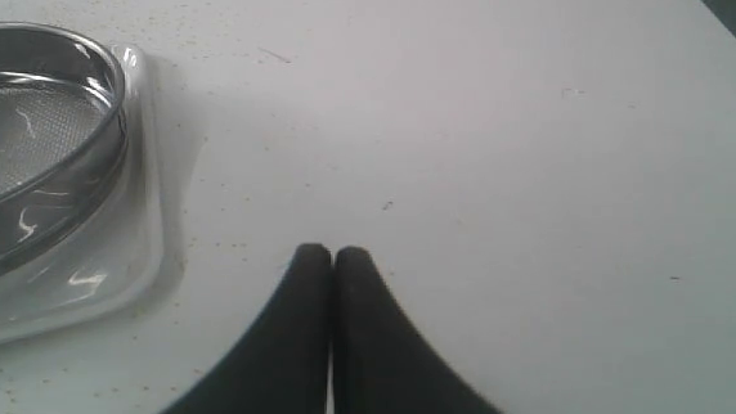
Operator: How much do the fingers need to go left or right to get in line with the sieve @ 13,139, in centimeters?
Robot: 19.3 cm left
Operator: Give me the range from the camera to the sieve @ 13,139. Answer in centimeters.
Robot: 39.5 cm
Operator: Depth of the tray @ 116,274 from the viewer, in centimeters?
Robot: 32.3 cm
Operator: Work out how far left or right the tray @ 116,274 is from the claw. Answer in centimeters.
Robot: 10.7 cm left
